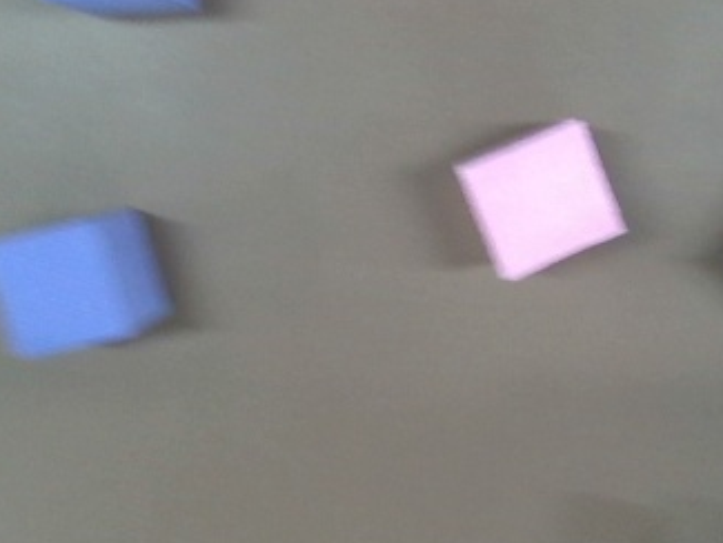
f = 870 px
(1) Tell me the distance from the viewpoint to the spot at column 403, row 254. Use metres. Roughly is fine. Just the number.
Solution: 0.49
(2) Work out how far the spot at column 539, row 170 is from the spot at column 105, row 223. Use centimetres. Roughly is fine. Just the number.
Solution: 22
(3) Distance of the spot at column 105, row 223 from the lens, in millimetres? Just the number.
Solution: 455
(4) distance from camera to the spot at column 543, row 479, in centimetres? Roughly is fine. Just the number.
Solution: 51
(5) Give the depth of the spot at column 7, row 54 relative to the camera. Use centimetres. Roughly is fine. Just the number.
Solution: 49
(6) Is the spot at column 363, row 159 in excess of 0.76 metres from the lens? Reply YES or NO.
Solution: NO
